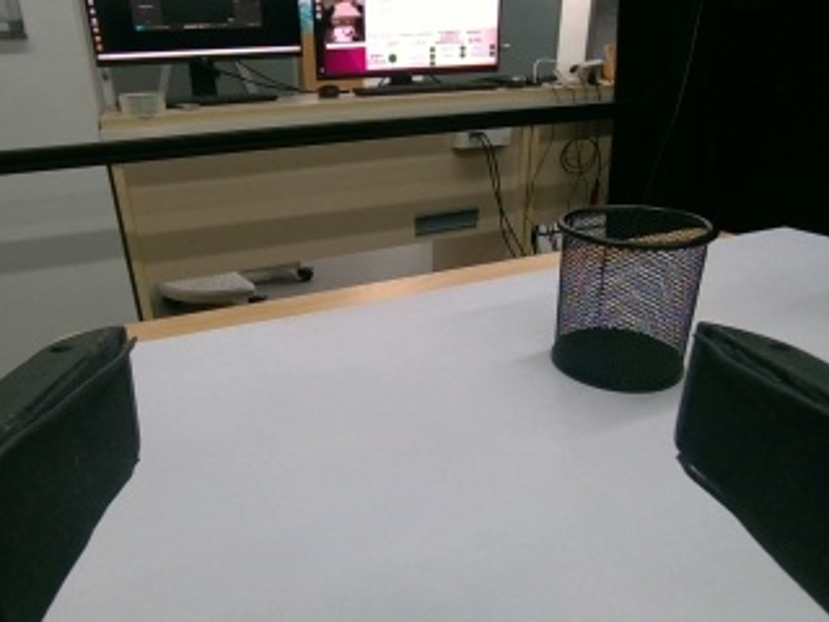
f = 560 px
Question: The cup at (x=633, y=244) — real length, in cm? Roughly is fine. Leave out the unit.
Answer: 13

